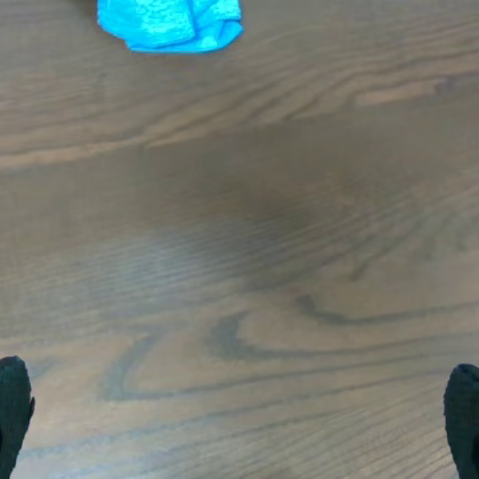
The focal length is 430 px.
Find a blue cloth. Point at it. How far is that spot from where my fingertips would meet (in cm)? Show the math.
Where the fingertips would meet: pixel (233, 396), depth ≈ 9.5 cm
Blue cloth: pixel (162, 25), depth ≈ 44.5 cm
Ahead = object depth - fingertip depth = 44.5 - 9.5 = 35.0 cm
Right of the fingertips ≈ -7.3 cm
Down from the fingertips ≈ -25.4 cm
Total distance = √(ahead² + right² + down²) = √(35.0² + (-7.3)² + (-25.4)²) = 43.9 cm
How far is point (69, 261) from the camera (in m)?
0.371
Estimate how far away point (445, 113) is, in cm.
46.4
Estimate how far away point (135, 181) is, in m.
0.406
